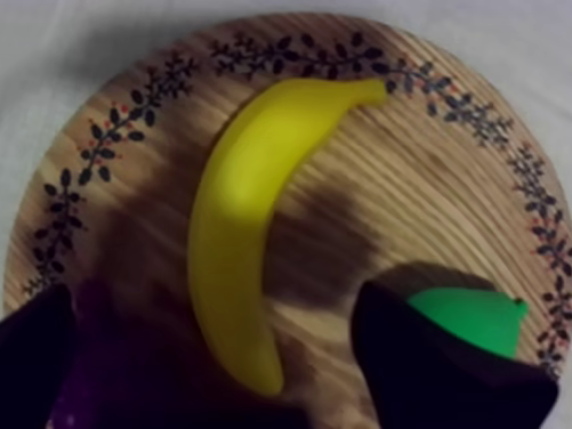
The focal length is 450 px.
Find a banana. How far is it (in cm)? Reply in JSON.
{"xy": [287, 121], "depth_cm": 16.9}
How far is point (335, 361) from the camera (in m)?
0.21
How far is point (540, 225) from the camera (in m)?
0.19
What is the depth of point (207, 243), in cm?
17.4
